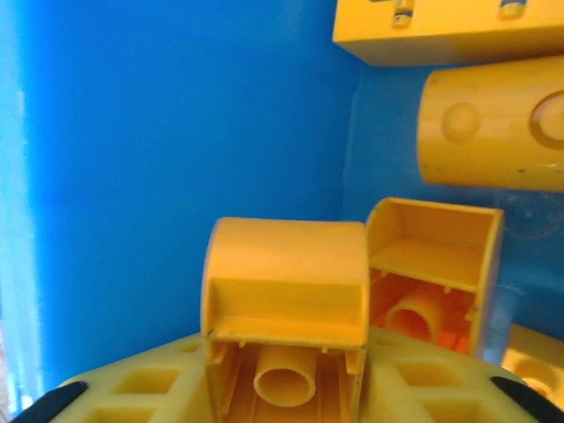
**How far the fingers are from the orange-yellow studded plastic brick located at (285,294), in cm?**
~3.7 cm

